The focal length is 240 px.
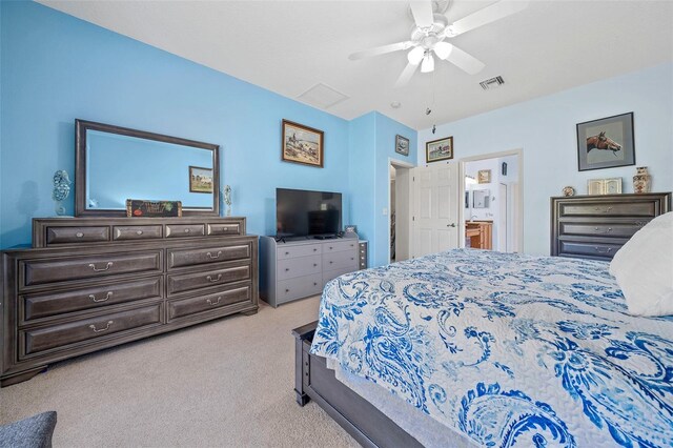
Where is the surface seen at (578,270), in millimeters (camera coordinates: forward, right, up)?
(1588, 1579, -305)

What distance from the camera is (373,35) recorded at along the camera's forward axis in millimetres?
2330

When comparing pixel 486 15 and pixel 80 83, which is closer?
pixel 486 15

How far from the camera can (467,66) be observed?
2.22 m

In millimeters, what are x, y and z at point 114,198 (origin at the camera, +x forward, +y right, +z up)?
(2285, -2085, 241)

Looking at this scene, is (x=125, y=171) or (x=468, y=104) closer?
(x=125, y=171)

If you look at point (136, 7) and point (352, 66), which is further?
point (352, 66)

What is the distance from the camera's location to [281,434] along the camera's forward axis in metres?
1.27

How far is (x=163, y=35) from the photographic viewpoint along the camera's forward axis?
2.36 metres

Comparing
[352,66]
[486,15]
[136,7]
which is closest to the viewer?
[486,15]

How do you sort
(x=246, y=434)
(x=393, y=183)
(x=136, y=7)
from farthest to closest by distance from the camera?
(x=393, y=183)
(x=136, y=7)
(x=246, y=434)

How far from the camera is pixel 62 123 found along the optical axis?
2.10 metres

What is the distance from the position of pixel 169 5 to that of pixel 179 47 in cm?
55

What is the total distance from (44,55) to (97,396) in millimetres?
2708

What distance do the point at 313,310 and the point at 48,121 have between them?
2988 millimetres

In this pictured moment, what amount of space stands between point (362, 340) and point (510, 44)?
315 centimetres

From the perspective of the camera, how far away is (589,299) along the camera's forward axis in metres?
1.05

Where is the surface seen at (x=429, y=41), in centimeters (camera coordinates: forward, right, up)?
(204, 78, 153)

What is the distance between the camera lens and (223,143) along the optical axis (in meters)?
3.00

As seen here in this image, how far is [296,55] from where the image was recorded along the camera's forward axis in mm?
2637

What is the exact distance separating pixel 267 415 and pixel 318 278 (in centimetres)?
203

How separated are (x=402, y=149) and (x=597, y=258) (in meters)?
3.12

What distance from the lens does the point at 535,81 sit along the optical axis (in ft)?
10.3
